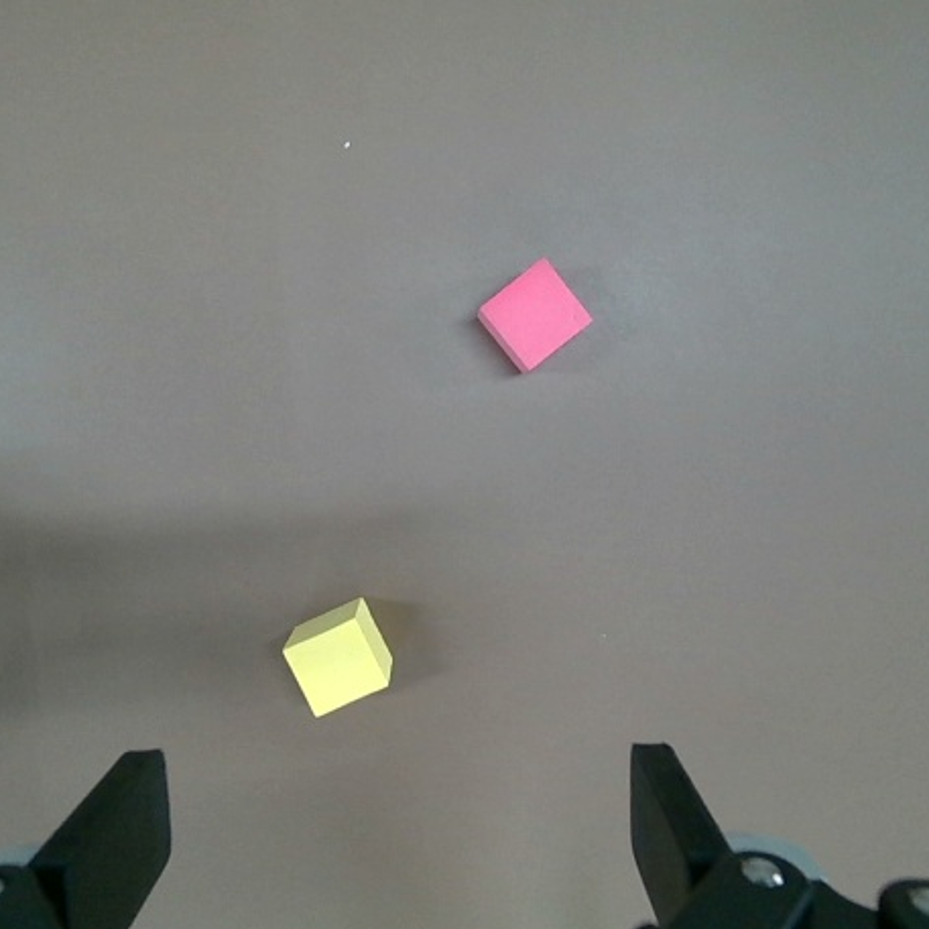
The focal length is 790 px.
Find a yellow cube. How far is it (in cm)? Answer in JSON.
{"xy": [336, 653], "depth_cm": 59.8}
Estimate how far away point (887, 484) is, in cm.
63.9
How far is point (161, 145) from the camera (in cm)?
61.3
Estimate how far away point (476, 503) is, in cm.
64.3
